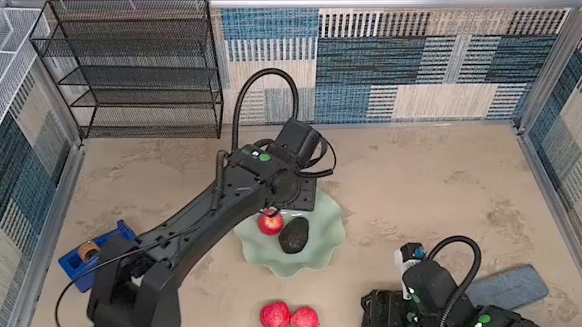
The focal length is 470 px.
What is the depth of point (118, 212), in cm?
107.2
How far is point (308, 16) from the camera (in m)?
1.032
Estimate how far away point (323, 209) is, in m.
1.016
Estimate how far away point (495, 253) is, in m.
1.003
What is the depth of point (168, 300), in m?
0.502
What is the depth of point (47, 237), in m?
1.084
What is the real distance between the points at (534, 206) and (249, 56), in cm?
74.9
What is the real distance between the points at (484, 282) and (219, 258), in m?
0.538
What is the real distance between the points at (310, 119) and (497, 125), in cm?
50.5
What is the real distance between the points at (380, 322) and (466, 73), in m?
0.691
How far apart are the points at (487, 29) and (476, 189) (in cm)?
36.7
